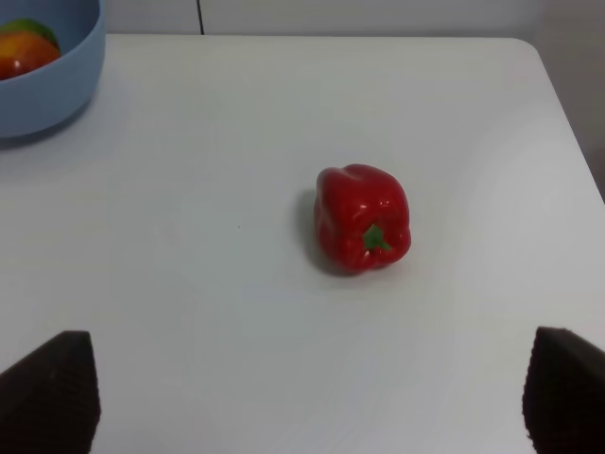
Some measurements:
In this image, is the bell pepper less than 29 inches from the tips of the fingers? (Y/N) Y
